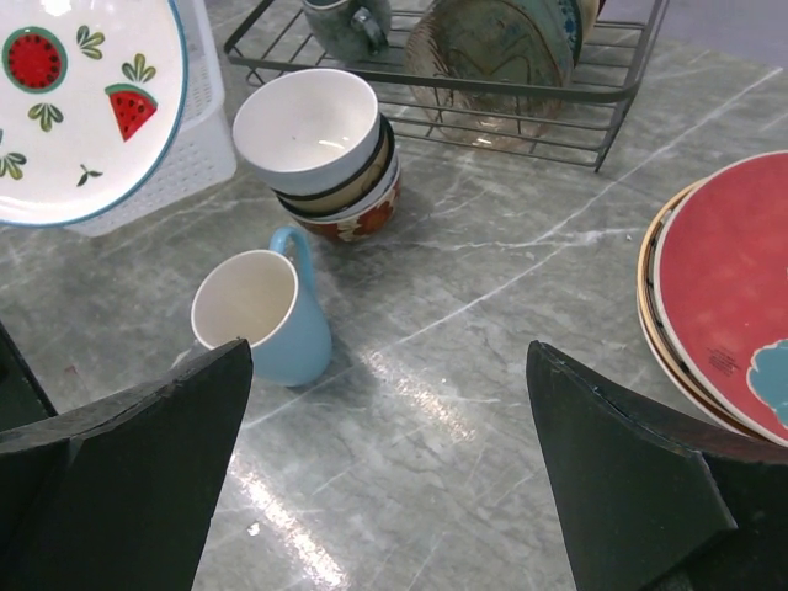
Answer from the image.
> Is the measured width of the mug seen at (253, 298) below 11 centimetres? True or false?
True.
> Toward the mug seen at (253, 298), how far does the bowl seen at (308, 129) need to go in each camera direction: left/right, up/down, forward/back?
Left by 3.9 centimetres, down by 14.3 centimetres and back by 2.5 centimetres.
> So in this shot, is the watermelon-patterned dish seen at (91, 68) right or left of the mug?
Left.
